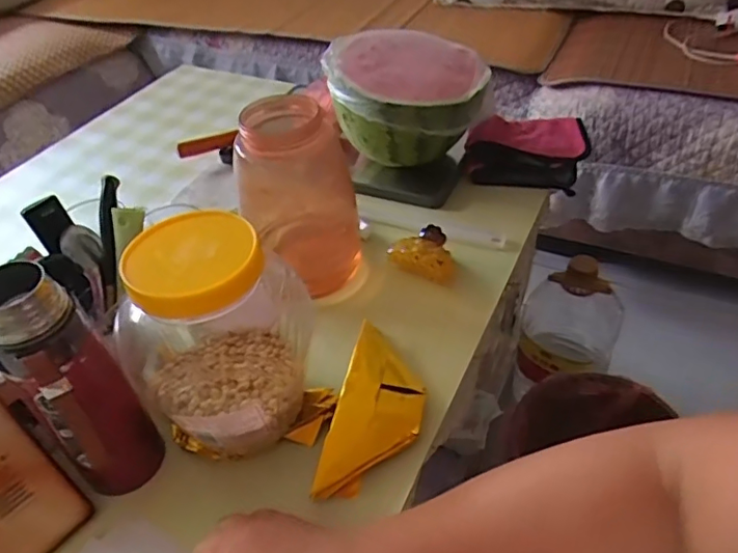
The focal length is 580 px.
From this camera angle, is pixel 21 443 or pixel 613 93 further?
pixel 613 93

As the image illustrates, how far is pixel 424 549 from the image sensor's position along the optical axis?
358 millimetres

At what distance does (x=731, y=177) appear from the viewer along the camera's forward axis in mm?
1052

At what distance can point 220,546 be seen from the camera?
0.391 meters

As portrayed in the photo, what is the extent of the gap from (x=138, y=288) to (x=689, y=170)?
1.033m

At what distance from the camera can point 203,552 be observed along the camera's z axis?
39.9 cm

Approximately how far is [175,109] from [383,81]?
0.476 metres

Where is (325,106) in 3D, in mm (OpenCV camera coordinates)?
(-62, -240, 820)

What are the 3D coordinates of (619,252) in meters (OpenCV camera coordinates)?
(0.572, -0.055, 1.322)

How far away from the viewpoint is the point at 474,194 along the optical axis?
763 millimetres

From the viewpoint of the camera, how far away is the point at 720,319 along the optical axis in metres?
1.261

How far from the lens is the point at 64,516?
1.516 ft

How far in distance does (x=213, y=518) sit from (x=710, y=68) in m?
1.255

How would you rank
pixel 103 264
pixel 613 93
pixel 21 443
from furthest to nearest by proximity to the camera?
pixel 613 93, pixel 103 264, pixel 21 443

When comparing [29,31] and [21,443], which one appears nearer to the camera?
[21,443]

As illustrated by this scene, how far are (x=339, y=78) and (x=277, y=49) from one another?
774 millimetres

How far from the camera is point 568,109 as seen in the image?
44.86 inches

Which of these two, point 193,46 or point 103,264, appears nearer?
point 103,264

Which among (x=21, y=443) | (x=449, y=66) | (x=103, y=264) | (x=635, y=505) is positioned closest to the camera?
(x=635, y=505)

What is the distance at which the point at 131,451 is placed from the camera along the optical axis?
46.6 cm

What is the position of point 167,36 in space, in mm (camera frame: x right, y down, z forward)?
(-520, -619, 1502)

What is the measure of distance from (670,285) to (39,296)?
129.4 cm

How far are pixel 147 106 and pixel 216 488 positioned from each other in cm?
75.2
